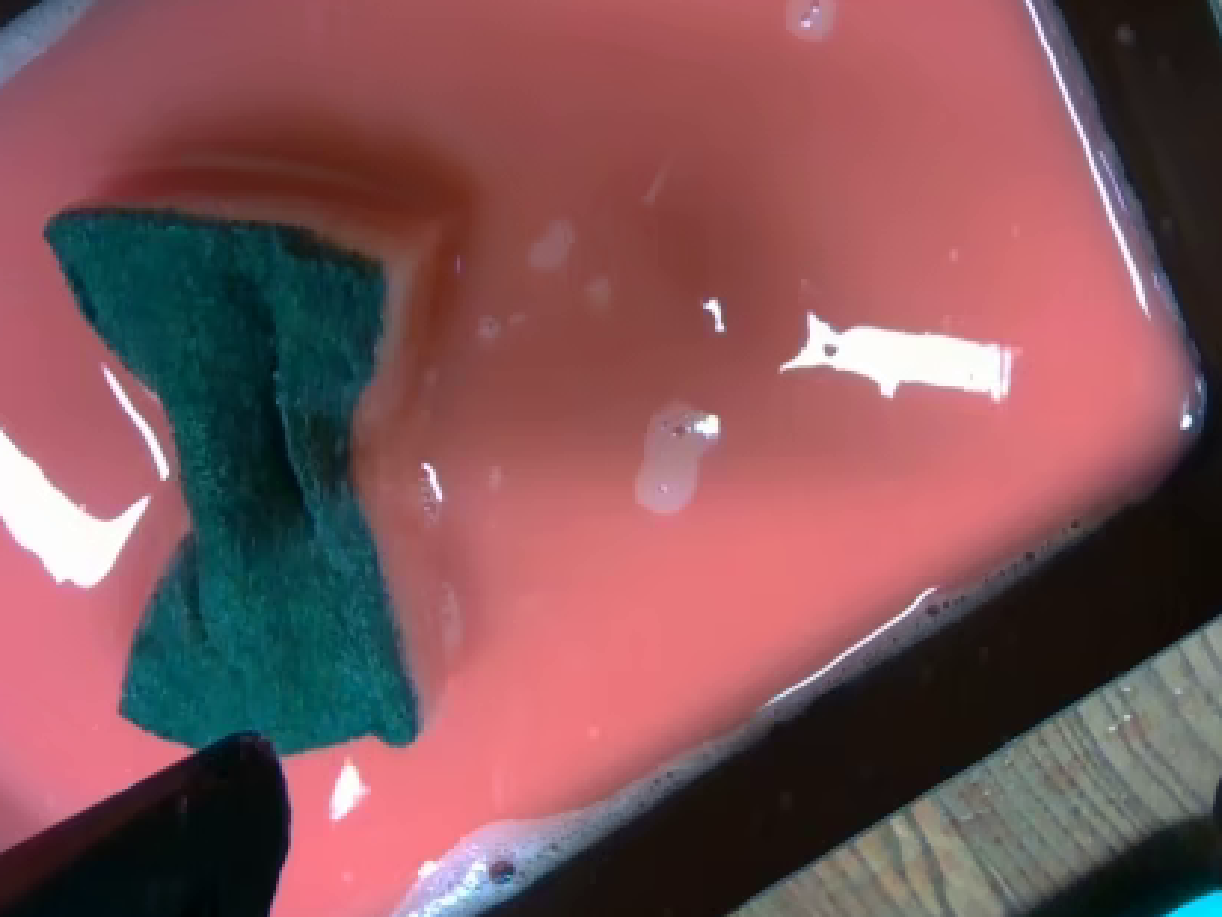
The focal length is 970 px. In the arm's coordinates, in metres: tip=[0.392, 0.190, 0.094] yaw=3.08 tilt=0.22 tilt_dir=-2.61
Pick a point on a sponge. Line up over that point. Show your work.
Sponge: at (232, 307)
Where the gripper would land: (659, 468)
Error right in the image: about -0.063 m
Error up in the image: about 0.036 m
Image right, in the arm's axes = (cos(yaw), sin(yaw)) = (cos(3.08), sin(3.08)) = (-0.998, 0.062)
Image up, in the arm's axes = (-sin(yaw), cos(yaw)) = (-0.062, -0.998)
Move = error right * image right + error up * image up = -0.063 * (-0.998, 0.062) + 0.036 * (-0.062, -0.998) = (0.061, -0.040) m
Goal = tip + move = (0.392, 0.190) + (0.061, -0.040) = (0.453, 0.150) m
Length of the move = sqrt(0.061^2 + (-0.040)^2) = 0.073 m
Lined up before the move (within 0.02 m)? 0.073 >= 0.02, so no
